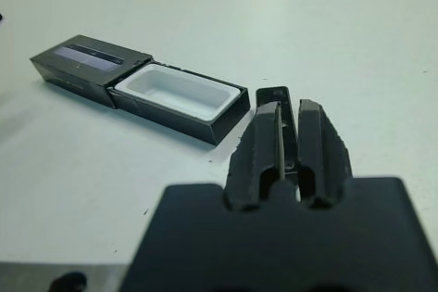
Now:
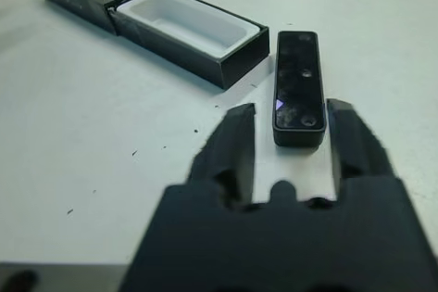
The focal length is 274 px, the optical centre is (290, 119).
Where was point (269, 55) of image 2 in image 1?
[250, 109]
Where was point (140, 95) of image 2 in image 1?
[143, 160]
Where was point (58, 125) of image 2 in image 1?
[75, 197]
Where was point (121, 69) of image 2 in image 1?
[124, 138]
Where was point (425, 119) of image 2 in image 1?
[384, 148]
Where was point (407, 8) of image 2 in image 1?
[362, 52]
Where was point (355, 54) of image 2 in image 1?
[322, 99]
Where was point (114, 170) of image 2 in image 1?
[130, 230]
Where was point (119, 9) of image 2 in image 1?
[117, 87]
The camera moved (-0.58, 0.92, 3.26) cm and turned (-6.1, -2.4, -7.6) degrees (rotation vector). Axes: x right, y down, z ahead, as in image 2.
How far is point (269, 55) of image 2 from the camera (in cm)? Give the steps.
Same point in image 1: (250, 109)
Lens distortion: small
With the camera's turn undone = (250, 109) rotated by (6.1, 2.4, 7.6) degrees = (265, 75)
Shift in y = 75 - 55 = 20 px
Pixels from centre = 75 - 119 = -44 px
Depth = (focal length * move down - pixels from centre * move ahead) / shift = (274 * 0.92 - (-44) * 3.26) / 20 = (252.08 - (-143.44)) / 20 = 395.52 / 20 = 19.8 cm
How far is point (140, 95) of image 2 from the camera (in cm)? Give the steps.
Same point in image 1: (143, 160)
Lens distortion: small
With the camera's turn undone = (143, 160) rotated by (6.1, 2.4, 7.6) degrees = (156, 112)
Shift in y = 112 - 95 = 17 px
Pixels from centre = 112 - 119 = -7 px
Depth = (focal length * move down - pixels from centre * move ahead) / shift = (274 * 0.92 - (-7) * 3.26) / 17 = (252.08 - (-22.82)) / 17 = 274.9 / 17 = 16.2 cm
